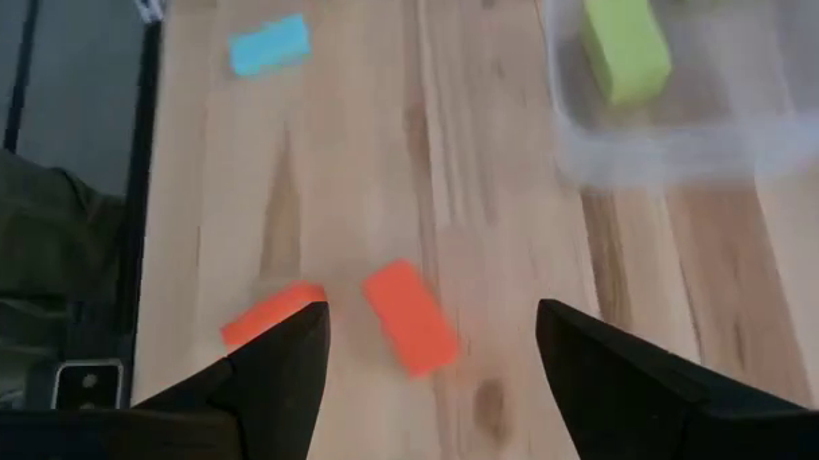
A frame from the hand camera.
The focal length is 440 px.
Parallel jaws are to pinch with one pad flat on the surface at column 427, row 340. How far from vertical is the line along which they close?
Approx. 5 degrees.
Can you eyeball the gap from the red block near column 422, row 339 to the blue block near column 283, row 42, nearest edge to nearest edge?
Approx. 19.0 cm.
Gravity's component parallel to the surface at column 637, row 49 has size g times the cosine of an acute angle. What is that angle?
Approx. 87 degrees.
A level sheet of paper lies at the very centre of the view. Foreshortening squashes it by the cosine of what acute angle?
Approx. 20 degrees.
